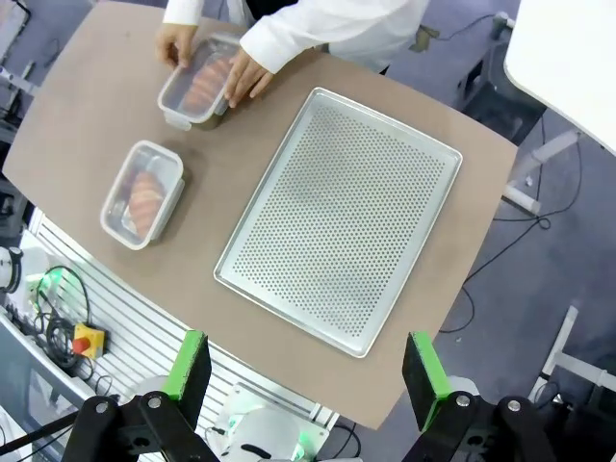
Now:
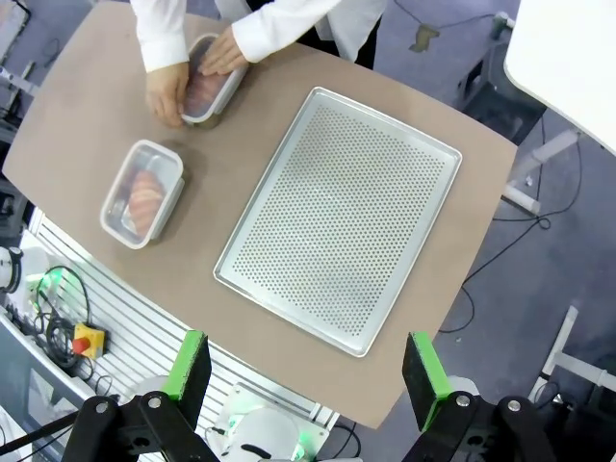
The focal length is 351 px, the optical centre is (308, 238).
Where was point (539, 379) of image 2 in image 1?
[539, 379]
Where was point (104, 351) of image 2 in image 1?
[104, 351]
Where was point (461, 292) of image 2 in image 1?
[461, 292]
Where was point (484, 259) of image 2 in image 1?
[484, 259]
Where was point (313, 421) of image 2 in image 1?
[313, 421]
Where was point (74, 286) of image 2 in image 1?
[74, 286]
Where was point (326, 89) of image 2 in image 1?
[327, 89]
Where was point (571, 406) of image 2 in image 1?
[571, 406]
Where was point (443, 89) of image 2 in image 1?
[443, 90]
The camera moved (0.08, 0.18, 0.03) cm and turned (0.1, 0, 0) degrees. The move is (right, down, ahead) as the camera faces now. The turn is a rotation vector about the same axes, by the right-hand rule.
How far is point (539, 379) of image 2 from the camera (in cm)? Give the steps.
In image 1: (539, 379)
Lens distortion: too large to triangulate
Estimated depth ≈ 131.2 cm
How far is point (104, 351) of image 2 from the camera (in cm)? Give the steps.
In image 1: (104, 351)
Lens distortion: too large to triangulate
Estimated depth ≈ 79.5 cm
